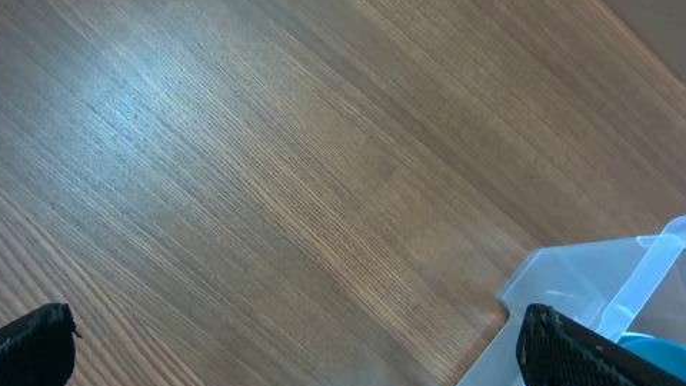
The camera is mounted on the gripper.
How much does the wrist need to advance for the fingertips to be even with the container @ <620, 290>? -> Only counting the approach direction, the container @ <620, 290> is forward of the fingertip plane by 130 mm.
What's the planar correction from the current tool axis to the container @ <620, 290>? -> The sideways and vertical offset from the gripper's axis to the container @ <620, 290> is 181 mm right and 106 mm down.
